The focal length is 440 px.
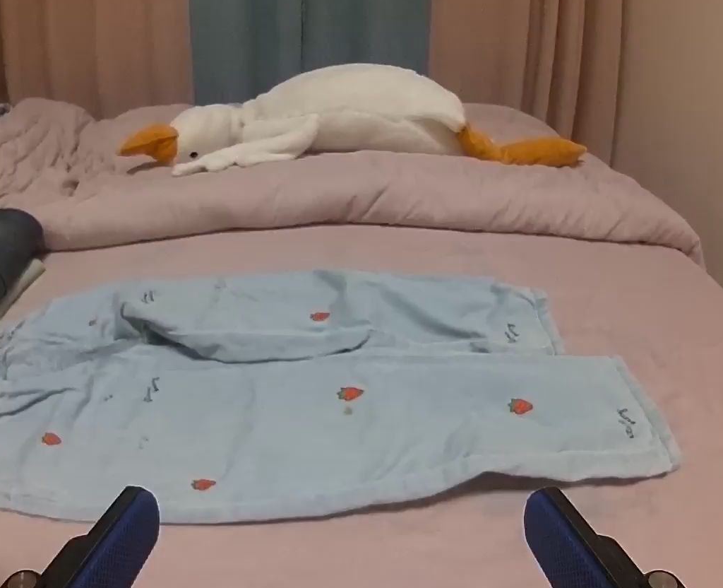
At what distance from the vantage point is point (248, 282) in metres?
0.47

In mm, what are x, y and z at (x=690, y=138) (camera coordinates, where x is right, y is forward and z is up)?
(892, 884, 457)

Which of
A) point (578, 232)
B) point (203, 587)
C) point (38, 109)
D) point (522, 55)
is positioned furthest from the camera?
point (522, 55)

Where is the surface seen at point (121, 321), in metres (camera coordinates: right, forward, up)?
(-0.246, 0.400, -0.022)

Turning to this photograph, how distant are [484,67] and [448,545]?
1.29 metres

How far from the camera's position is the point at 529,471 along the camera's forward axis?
0.28 metres

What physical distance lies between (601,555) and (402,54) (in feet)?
4.32

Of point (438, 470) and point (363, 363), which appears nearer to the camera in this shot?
point (438, 470)

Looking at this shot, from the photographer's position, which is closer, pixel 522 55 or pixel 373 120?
pixel 373 120

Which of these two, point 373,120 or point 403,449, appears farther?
point 373,120

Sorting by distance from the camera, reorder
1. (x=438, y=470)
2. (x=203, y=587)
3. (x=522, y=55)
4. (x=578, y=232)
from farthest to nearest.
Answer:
1. (x=522, y=55)
2. (x=578, y=232)
3. (x=438, y=470)
4. (x=203, y=587)

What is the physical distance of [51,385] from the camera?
0.33 m

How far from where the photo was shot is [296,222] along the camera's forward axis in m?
0.61

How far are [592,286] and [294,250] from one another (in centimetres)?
40.3

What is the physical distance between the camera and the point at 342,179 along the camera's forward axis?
615 millimetres

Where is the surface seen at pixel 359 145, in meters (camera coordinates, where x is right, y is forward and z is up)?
(-0.003, 0.738, 0.261)

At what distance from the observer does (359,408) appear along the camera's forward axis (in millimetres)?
331

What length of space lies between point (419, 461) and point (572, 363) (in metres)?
0.20

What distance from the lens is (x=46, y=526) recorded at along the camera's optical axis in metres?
0.23

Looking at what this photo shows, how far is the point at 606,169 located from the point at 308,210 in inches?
24.48

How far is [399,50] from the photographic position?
1.13 m

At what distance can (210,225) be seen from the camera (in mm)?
597

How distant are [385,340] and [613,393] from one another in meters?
0.23
